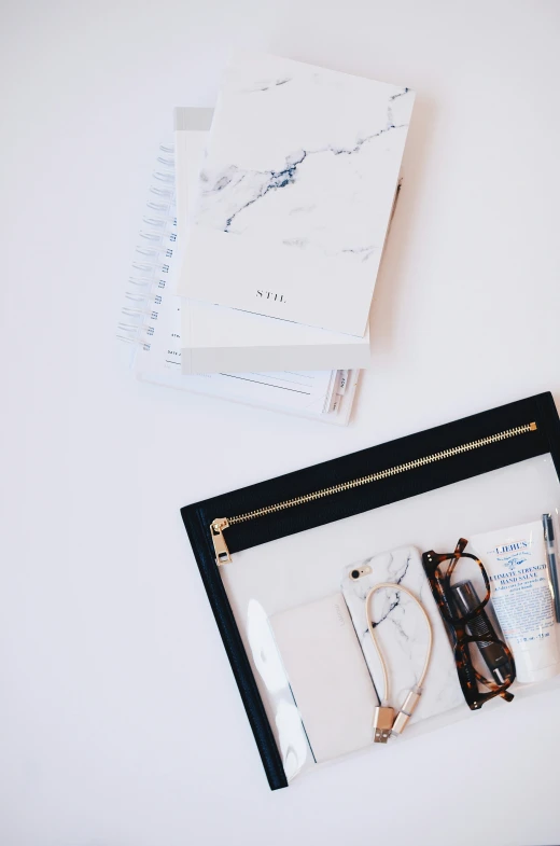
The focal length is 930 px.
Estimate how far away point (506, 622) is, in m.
0.794
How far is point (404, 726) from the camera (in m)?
0.795
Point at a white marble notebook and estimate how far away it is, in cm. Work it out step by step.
Location: (297, 192)
Edges: (269, 315), (323, 69)
Size in pixels = sqrt((323 - 269)**2 + (315 - 69)**2) = 252 px
Physical size ~ 21.5 cm
Depth = focal length * physical size / size in pixels = 930 * 21.5 / 252 = 79.3 cm
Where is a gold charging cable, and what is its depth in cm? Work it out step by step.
Location: (415, 694)
Edges: (385, 742), (397, 584)
Size in pixels = sqrt((397 - 385)**2 + (742 - 584)**2) = 158 px
Physical size ~ 13.5 cm
Depth = focal length * physical size / size in pixels = 930 * 13.5 / 158 = 79.5 cm
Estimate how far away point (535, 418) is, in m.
0.814
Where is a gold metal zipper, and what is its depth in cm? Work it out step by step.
Location: (352, 484)
Edges: (213, 536), (533, 423)
Size in pixels = sqrt((533 - 213)**2 + (536 - 423)**2) = 339 px
Physical size ~ 29.5 cm
Depth = focal length * physical size / size in pixels = 930 * 29.5 / 339 = 80.9 cm
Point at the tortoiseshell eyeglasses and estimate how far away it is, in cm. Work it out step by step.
Location: (470, 624)
Edges: (446, 553), (493, 697)
Size in pixels = sqrt((493 - 446)**2 + (697 - 553)**2) = 151 px
Physical size ~ 13.0 cm
Depth = focal length * physical size / size in pixels = 930 * 13.0 / 151 = 80.1 cm
